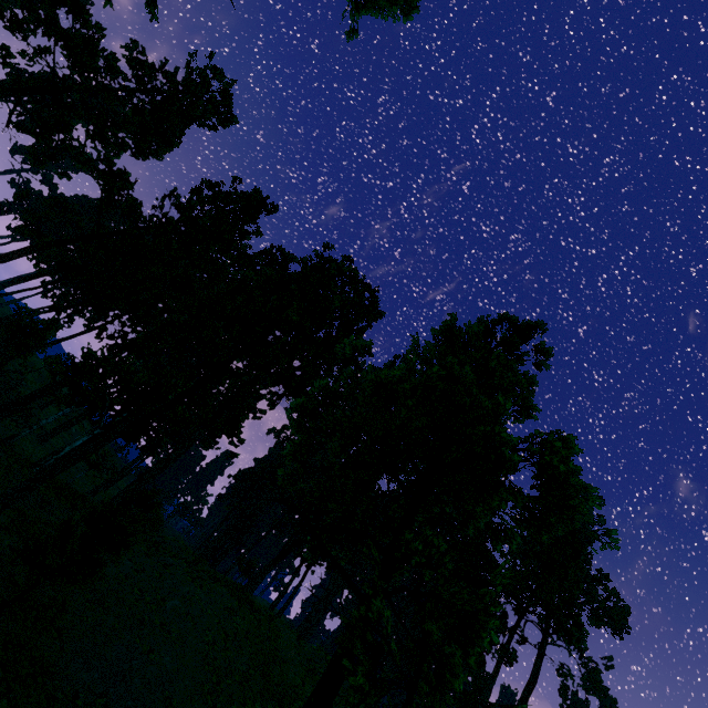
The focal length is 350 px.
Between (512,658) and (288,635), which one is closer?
(288,635)

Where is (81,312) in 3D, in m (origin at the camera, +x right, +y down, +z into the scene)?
(-45.23, -6.88, 58.72)

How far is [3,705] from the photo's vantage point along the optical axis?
1153cm

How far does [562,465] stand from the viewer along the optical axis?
8.12 meters

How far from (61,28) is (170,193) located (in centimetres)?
1249

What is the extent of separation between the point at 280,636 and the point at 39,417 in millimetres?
44222

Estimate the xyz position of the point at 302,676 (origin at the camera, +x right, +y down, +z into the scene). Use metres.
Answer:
(-3.64, 22.84, 25.08)

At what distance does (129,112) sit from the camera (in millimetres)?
29766

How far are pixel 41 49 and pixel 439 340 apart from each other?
39.4 metres

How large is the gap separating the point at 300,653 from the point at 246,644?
7.84 m

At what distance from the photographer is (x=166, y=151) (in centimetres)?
3388

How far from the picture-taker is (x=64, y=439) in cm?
5672

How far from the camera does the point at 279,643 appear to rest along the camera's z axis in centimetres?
2528

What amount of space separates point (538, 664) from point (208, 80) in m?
91.8

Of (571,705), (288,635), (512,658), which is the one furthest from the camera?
(571,705)

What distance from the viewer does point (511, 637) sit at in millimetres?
38406

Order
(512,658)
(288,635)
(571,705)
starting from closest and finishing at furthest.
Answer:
(288,635) → (512,658) → (571,705)

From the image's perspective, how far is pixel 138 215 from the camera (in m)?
30.4

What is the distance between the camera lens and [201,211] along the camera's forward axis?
30188 mm

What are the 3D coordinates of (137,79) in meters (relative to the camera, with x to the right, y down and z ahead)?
(-20.20, -25.68, 33.06)

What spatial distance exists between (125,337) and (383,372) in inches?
2287

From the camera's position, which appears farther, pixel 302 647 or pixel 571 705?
pixel 571 705
